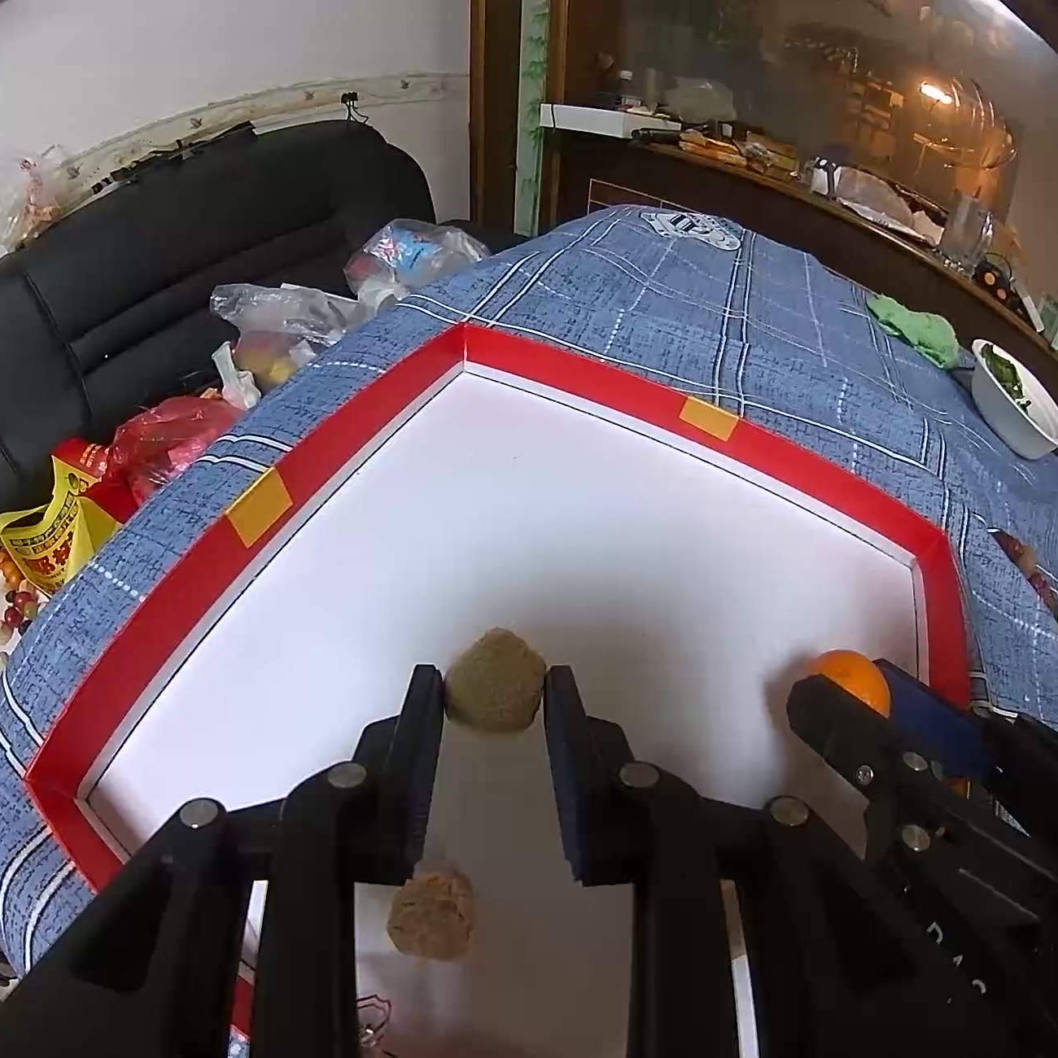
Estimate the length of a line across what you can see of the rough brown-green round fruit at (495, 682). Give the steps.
Actual size ≈ 2.4 cm
Endpoints: (475, 729), (517, 636)
Size in pixels = √((517 - 475)² + (729 - 636)²) = 102 px
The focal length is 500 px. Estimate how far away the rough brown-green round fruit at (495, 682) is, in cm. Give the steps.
Distance from the camera = focal length · actual size / size in pixels = 500 · 2.4 / 102 = 11.8 cm
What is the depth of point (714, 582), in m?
0.166
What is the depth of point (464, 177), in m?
1.130
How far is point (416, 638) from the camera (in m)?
0.149
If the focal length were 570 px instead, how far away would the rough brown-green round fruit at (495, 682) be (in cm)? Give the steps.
Distance from the camera = focal length · actual size / size in pixels = 570 · 2.4 / 102 = 13.4 cm
